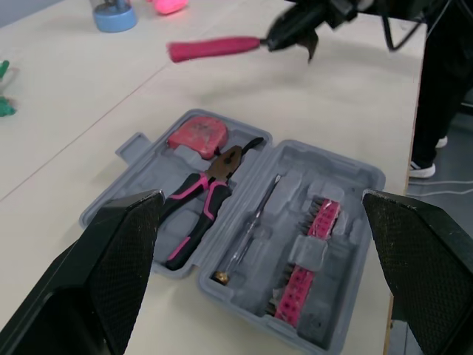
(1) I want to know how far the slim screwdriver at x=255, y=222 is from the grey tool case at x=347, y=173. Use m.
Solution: 0.121m.
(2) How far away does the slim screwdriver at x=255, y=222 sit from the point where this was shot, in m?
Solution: 0.280m.
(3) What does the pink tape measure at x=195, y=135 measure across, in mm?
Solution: 61mm.
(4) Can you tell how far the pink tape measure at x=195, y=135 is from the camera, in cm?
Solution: 34.5cm.
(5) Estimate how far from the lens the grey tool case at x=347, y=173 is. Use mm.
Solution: 319mm.
